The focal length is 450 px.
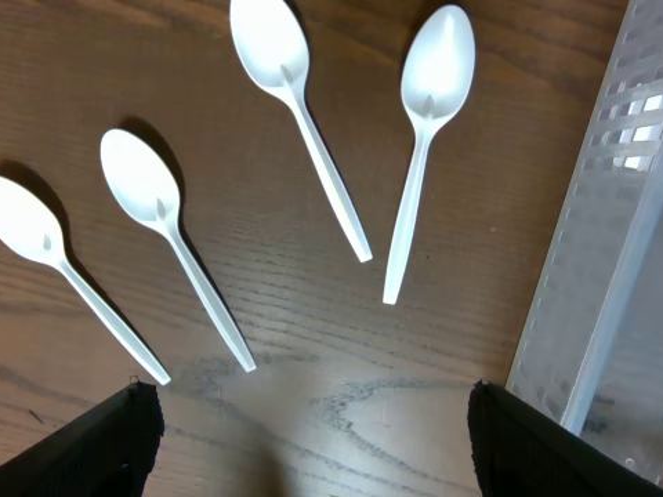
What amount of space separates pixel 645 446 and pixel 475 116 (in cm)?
23.8

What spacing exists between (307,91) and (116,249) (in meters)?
0.153

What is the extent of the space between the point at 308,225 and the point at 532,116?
142 mm

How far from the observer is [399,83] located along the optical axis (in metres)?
0.257

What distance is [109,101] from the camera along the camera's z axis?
0.852ft

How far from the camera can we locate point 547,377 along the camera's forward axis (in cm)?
23.4

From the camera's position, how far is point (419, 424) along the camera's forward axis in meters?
0.295

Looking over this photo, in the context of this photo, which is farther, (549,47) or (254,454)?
(254,454)

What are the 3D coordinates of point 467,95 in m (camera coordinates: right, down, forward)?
(0.077, -0.087, 0.258)

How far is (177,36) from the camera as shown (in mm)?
253

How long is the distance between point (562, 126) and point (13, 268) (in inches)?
13.72

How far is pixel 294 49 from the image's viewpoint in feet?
0.804

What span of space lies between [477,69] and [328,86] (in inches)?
3.31

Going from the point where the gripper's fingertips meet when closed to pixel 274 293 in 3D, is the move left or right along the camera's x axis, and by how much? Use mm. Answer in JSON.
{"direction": "left", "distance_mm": 30}

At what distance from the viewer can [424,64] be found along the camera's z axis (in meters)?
0.243

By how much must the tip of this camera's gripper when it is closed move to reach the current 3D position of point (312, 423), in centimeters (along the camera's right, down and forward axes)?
(-0.7, 8.2, 20.1)

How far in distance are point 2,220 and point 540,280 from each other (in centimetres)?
32.8

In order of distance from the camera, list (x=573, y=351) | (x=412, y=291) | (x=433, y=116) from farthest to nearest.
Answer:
1. (x=412, y=291)
2. (x=433, y=116)
3. (x=573, y=351)

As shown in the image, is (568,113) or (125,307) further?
(125,307)

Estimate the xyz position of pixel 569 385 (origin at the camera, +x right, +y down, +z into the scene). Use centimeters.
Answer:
(10.5, 6.1, 20.2)

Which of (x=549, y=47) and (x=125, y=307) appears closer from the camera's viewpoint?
(x=549, y=47)

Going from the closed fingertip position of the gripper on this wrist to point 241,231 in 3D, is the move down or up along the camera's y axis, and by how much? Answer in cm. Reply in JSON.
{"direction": "up", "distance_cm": 4.4}

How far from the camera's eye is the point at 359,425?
0.970 ft

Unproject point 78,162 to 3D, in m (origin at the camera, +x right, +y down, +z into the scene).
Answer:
(-0.156, -0.053, 0.266)

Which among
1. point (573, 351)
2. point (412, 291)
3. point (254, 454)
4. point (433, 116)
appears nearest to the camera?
point (573, 351)

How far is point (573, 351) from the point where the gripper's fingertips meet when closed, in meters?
0.164

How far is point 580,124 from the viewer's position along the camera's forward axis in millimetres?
261
